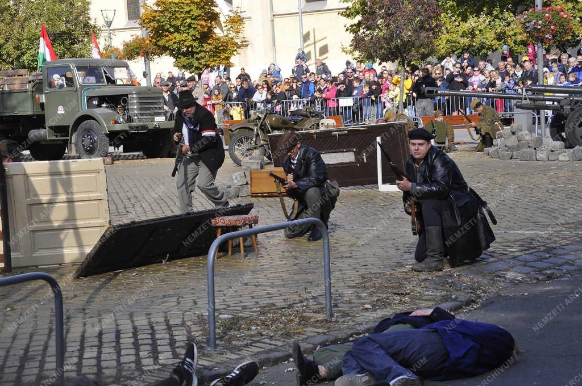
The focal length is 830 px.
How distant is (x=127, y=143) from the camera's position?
2275 cm

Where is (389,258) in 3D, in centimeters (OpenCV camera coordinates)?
(106, 71, 899)

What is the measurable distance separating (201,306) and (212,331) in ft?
4.34

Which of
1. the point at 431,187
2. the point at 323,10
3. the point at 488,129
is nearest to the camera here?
the point at 431,187

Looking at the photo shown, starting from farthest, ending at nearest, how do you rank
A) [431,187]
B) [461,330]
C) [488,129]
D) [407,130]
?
[488,129] → [407,130] → [431,187] → [461,330]

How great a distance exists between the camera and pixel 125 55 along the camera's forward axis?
35.7 m

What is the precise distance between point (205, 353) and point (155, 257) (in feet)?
11.7

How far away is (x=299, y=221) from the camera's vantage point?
20.4ft

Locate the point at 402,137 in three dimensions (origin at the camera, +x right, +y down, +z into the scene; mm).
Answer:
(2027, -1006, 15078)

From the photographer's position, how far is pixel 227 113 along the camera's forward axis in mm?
25594

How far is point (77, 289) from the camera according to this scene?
7988mm

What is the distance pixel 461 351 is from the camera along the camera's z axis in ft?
16.7

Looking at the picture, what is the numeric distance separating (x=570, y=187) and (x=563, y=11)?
875 cm

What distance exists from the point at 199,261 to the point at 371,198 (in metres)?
5.36

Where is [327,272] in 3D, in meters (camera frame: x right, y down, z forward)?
(0.29, 0.63, 6.55)

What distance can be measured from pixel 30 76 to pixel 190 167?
46.9 feet

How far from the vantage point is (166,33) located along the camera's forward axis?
98.3 ft

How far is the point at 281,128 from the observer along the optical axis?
19.1 metres

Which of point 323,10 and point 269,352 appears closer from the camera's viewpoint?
point 269,352

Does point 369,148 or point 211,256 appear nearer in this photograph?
point 211,256

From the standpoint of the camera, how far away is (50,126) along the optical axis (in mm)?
22906

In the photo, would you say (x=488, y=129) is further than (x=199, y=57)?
No

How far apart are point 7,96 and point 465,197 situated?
1879cm
